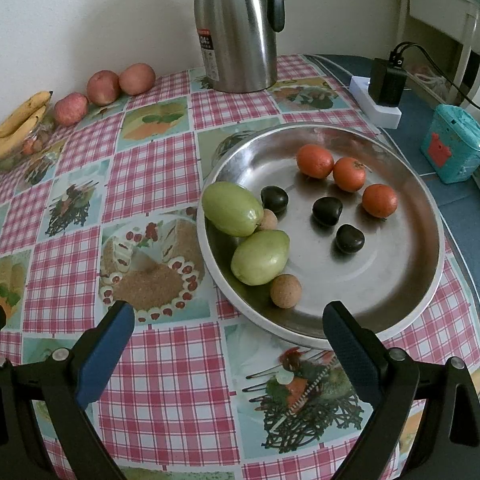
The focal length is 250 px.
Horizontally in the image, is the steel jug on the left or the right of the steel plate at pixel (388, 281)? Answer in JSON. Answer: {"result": "left"}
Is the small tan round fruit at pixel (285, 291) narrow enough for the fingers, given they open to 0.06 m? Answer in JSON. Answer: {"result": true}
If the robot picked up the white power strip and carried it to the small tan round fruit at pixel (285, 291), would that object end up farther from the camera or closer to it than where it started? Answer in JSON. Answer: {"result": "closer"}
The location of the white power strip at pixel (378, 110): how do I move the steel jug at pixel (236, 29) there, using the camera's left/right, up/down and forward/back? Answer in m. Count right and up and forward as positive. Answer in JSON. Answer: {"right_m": 0.201, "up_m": -0.121, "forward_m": 0.003}
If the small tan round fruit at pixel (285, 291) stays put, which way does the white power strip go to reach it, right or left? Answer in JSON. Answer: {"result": "left"}
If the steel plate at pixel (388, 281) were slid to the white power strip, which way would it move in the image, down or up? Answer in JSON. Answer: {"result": "up"}
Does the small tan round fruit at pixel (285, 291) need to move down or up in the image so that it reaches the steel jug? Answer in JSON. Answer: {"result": "up"}
